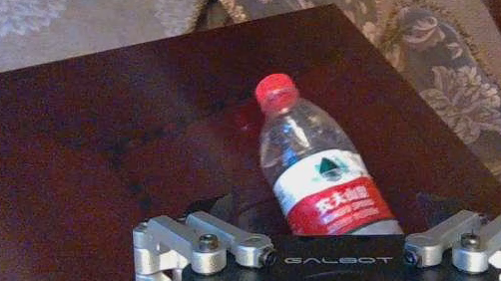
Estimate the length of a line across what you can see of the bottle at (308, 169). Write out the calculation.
Physical span ≈ 6.3 cm
Opposite edges: (274, 189), (353, 144)
Span in the image = √((353 − 274)² + (189 − 144)²) = 91 px
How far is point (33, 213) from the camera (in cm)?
20.1
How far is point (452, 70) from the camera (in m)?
1.339
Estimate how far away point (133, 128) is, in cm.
25.9
